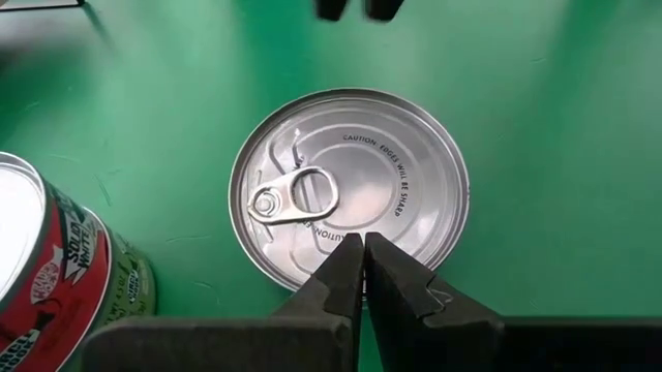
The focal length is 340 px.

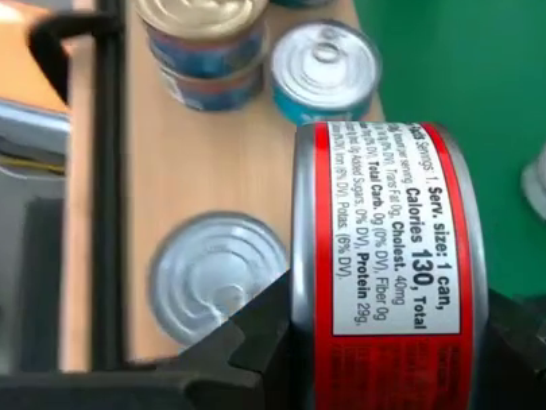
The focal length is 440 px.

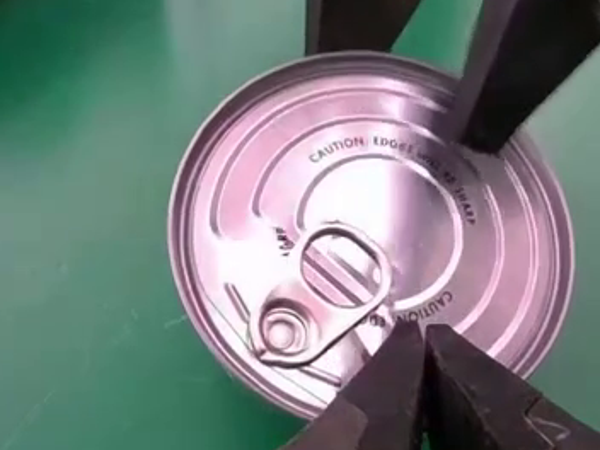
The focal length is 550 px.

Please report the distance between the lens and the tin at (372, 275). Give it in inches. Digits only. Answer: 4
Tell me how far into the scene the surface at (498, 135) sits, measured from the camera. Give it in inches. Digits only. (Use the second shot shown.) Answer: 15
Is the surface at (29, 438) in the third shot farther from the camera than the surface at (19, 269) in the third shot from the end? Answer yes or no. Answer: yes
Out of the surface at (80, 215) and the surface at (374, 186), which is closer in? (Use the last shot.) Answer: surface at (374, 186)
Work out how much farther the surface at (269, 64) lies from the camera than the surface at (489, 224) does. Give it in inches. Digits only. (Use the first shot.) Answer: 3
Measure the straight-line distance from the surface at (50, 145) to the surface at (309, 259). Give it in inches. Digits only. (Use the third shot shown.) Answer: 5
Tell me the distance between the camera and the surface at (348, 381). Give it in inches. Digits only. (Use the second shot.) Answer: 3
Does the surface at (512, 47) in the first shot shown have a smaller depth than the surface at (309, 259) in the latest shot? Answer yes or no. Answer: no
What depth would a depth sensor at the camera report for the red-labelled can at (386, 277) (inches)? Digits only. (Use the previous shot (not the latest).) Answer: 3
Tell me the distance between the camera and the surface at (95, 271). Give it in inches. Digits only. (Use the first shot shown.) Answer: 4
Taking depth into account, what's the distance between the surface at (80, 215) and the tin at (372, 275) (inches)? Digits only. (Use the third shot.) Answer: 4
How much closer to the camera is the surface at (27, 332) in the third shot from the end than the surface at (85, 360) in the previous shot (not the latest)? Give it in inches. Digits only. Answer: 9
